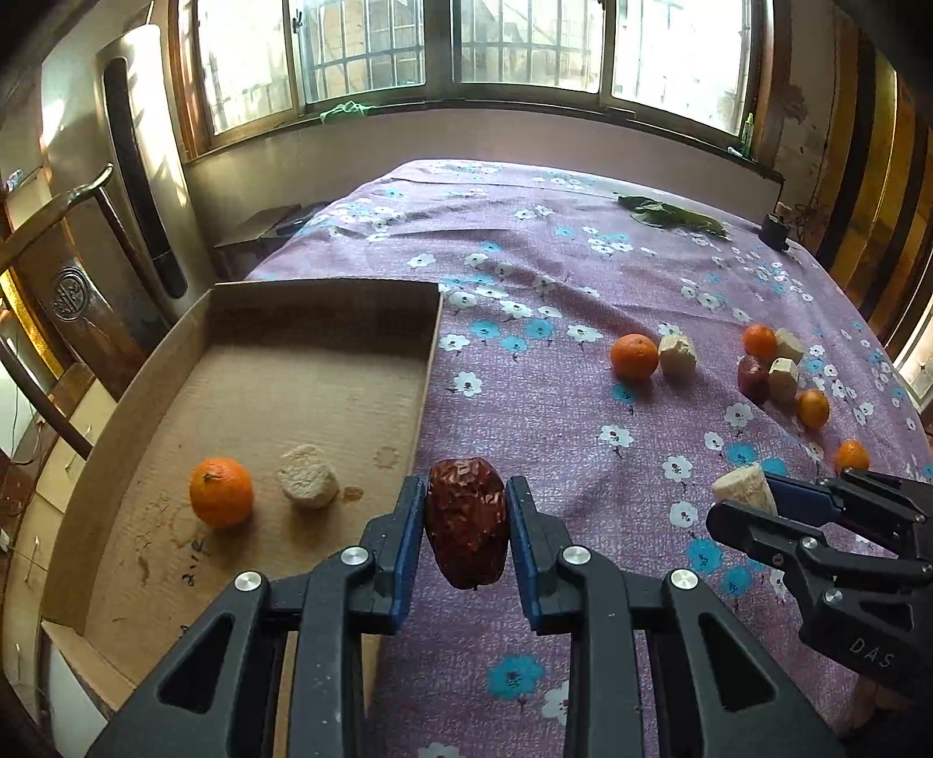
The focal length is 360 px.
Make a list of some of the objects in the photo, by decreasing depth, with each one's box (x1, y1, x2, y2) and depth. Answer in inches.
green leaf: [617, 195, 728, 240]; 17.1 in
orange fruit: [743, 324, 777, 360]; 9.2 in
orange fruit: [609, 334, 659, 381]; 8.6 in
orange fruit: [190, 457, 254, 528]; 5.4 in

